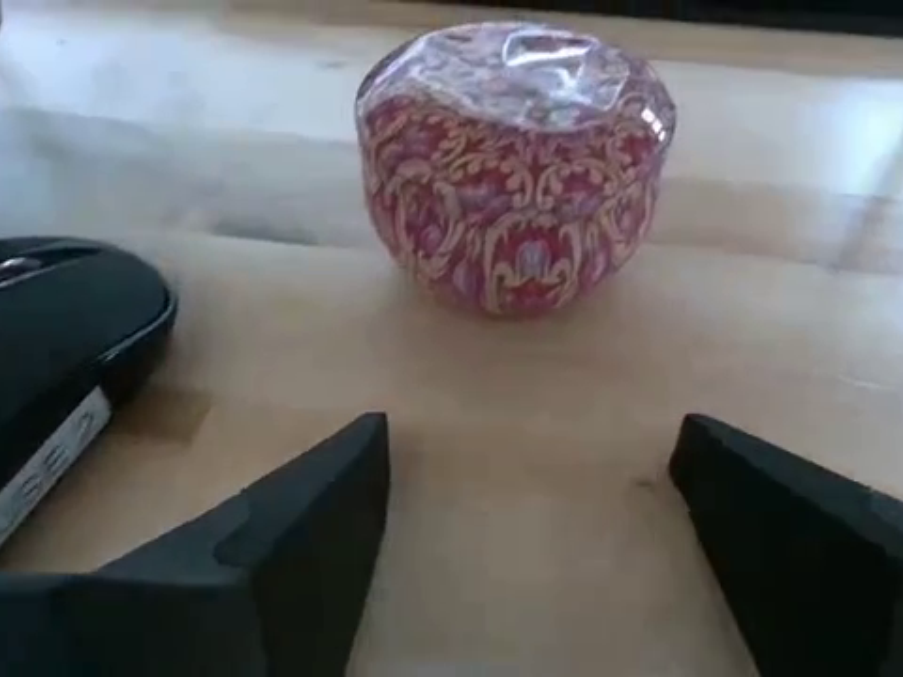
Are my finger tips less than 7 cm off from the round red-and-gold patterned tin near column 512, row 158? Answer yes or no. yes
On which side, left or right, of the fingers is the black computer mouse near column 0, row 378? left
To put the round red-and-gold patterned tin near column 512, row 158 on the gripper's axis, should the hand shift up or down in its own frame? up
